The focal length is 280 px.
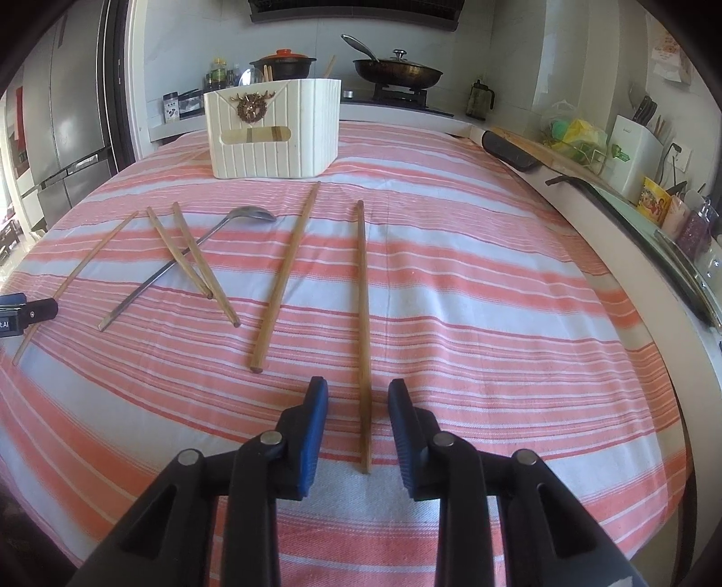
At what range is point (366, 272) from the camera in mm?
186

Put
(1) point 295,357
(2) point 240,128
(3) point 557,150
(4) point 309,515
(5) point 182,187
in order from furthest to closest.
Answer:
(3) point 557,150 > (5) point 182,187 > (2) point 240,128 > (1) point 295,357 > (4) point 309,515

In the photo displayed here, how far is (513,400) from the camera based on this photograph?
0.410ft

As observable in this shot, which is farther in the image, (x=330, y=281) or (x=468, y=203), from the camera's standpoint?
(x=468, y=203)

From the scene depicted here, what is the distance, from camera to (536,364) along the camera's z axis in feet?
0.46

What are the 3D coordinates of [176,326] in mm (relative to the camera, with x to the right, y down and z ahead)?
(-108, 9, 142)

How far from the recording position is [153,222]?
0.23 meters

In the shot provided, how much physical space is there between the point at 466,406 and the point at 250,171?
0.34 m

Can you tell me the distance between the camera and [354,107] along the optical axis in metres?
0.60

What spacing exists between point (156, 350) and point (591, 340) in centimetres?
29.5

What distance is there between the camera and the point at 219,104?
23.0cm

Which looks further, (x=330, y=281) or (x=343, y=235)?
(x=343, y=235)

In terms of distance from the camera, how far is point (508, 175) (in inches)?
16.67

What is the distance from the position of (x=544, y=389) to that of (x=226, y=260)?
228 mm

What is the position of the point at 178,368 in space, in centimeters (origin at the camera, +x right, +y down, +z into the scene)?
(-9.4, 3.0, 12.3)

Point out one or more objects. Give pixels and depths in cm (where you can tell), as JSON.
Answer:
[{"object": "wok", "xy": [397, 72]}, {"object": "knife block", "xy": [636, 153]}, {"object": "metal spoon", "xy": [166, 268], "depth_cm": 17.5}, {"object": "cream holder box", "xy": [270, 131], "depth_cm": 25.8}, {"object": "pot", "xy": [282, 65]}]

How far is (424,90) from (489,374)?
1.01 metres

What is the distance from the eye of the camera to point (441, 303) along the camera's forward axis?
170 mm
